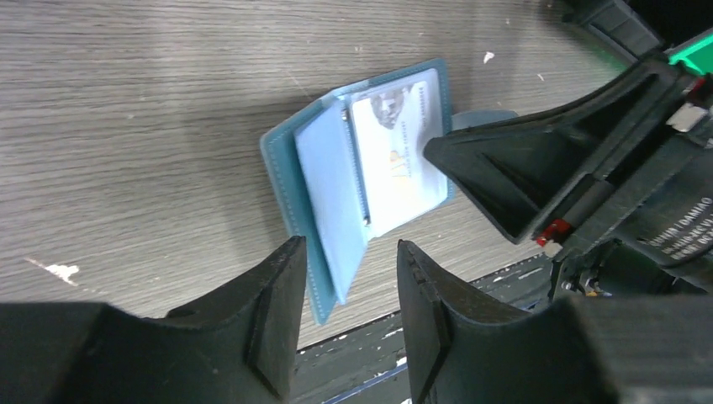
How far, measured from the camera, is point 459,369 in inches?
2.40

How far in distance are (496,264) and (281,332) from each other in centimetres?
29.1

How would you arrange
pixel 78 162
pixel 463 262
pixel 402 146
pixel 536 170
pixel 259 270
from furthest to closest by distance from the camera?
pixel 463 262
pixel 402 146
pixel 536 170
pixel 78 162
pixel 259 270

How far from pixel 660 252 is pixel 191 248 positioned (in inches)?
9.05

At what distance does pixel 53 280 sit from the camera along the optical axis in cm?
16.5

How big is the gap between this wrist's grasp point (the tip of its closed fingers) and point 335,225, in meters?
0.043

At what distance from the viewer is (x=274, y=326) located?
90 millimetres

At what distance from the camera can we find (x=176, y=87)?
0.165 meters

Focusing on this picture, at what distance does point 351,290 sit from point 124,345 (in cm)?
23.0

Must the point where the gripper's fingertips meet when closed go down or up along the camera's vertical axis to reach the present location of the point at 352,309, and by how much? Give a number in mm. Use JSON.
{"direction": "down", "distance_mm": 60}

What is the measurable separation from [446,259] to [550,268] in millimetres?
171

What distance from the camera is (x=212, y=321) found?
0.214 feet

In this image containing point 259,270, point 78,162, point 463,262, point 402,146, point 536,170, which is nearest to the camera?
point 259,270

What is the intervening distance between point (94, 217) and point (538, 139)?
0.215 meters

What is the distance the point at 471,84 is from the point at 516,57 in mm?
48

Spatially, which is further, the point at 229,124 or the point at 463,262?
the point at 463,262

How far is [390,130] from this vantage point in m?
0.220

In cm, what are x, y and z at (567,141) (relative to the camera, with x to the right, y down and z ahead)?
(9.9, -2.9, 17.0)

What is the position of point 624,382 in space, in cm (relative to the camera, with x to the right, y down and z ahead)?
(2.2, 1.5, 3.0)

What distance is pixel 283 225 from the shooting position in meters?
0.216

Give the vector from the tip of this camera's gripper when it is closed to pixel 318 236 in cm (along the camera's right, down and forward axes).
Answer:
(-1.6, -0.2, 2.8)

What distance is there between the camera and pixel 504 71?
0.875ft

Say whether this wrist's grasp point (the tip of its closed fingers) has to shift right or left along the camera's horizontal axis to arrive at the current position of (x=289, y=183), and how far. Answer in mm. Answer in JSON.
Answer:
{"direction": "left", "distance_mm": 27}

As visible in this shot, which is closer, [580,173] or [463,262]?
[580,173]

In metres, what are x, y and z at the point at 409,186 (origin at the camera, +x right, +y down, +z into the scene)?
(0.036, -0.012, 0.244)

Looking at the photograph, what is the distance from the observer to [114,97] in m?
0.155
